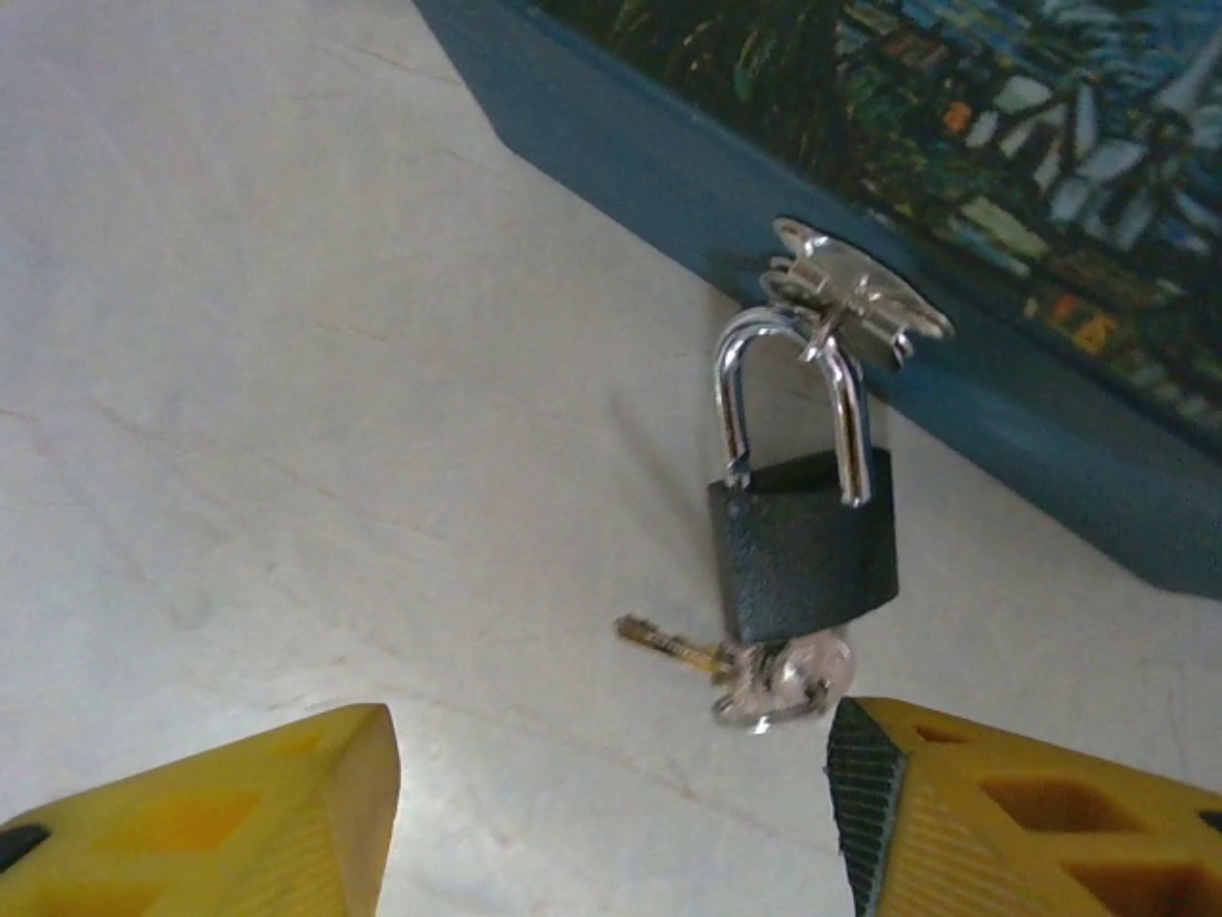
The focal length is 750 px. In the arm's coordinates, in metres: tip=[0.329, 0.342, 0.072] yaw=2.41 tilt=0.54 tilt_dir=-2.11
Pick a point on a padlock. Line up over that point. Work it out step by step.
Padlock: at (804, 551)
Spot straight below the gripper: (646, 658)
Offset right in the image ≈ 0.027 m
Offset up in the image ≈ 0.022 m
Image right, in the arm's axes = (cos(yaw), sin(yaw)) = (cos(2.41), sin(2.41)) = (-0.744, 0.668)
Image up, in the arm's axes = (-sin(yaw), cos(yaw)) = (-0.668, -0.744)
Move = offset right · image right + offset up · image up = 0.027 · (-0.744, 0.668) + 0.022 · (-0.668, -0.744) = (-0.035, 0.002) m
Goal = tip + move = (0.329, 0.342) + (-0.035, 0.002) = (0.294, 0.344) m
Distance to move = √((-0.035)² + 0.002²) = 0.035 m
Already lined up (within 0.02 m)? 0.035 ≥ 0.02, so no
